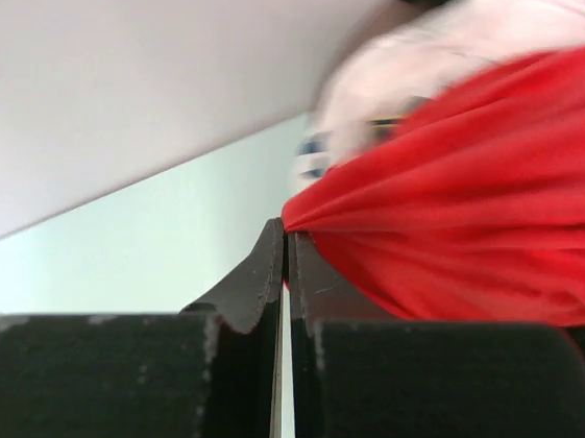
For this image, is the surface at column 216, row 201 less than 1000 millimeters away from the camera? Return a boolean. true
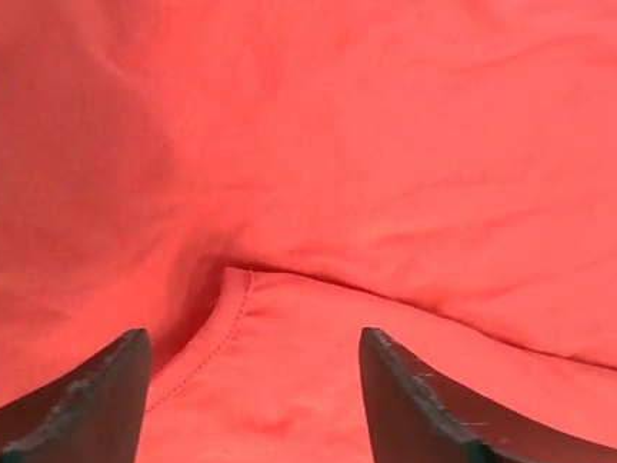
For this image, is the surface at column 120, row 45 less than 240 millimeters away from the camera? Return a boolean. true
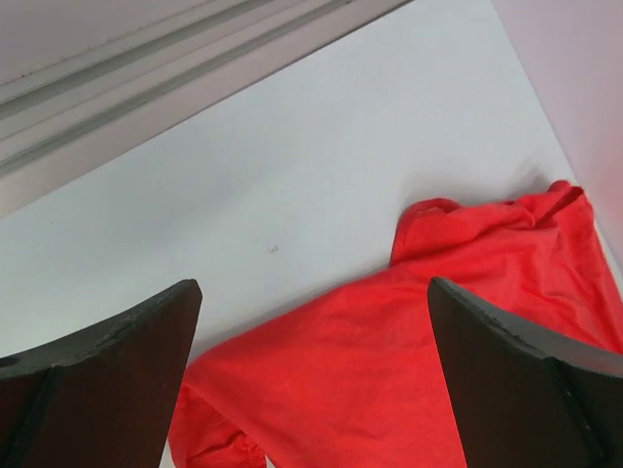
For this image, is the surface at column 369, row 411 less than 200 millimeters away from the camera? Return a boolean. false
